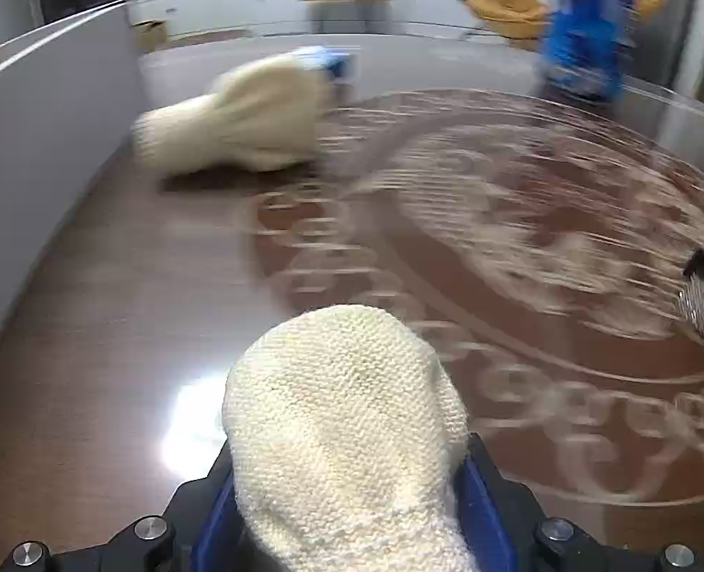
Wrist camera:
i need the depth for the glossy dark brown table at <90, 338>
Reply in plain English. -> Roughly 6 inches.
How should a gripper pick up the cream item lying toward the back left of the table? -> Pinch it gently by its soft part
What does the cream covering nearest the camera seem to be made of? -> Knitted yarn
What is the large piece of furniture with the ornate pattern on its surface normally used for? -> Placing things on, or sitting around
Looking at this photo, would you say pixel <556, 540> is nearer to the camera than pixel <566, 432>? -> yes
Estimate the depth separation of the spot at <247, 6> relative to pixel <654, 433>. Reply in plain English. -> By about 81 inches.
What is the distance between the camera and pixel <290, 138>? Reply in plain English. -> Close to 9 inches.
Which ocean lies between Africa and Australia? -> The Indian Ocean lies between Africa and Australia.
